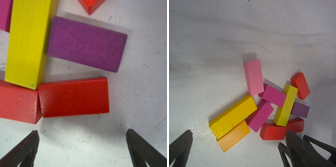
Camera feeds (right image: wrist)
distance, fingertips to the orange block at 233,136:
3.5 inches
